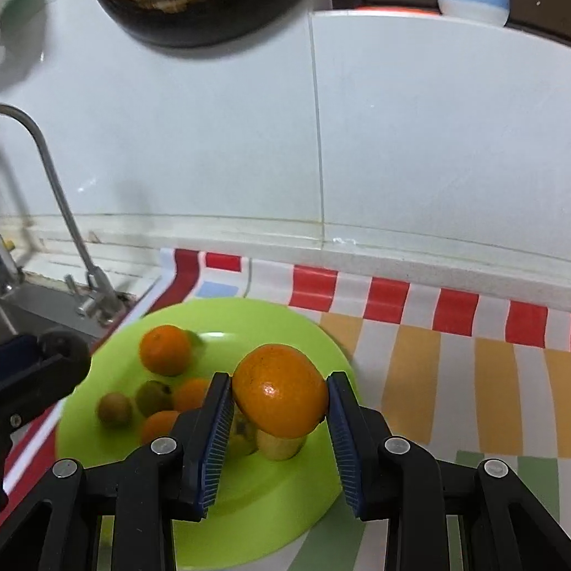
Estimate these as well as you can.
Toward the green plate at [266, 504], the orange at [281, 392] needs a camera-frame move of 0.8 centimeters to the left, 9.0 centimeters down and 6.5 centimeters forward.
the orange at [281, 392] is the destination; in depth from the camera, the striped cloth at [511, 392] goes closer
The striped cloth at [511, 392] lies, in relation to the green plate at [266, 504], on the right side of it in the image.
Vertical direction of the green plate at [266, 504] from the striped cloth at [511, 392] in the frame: down
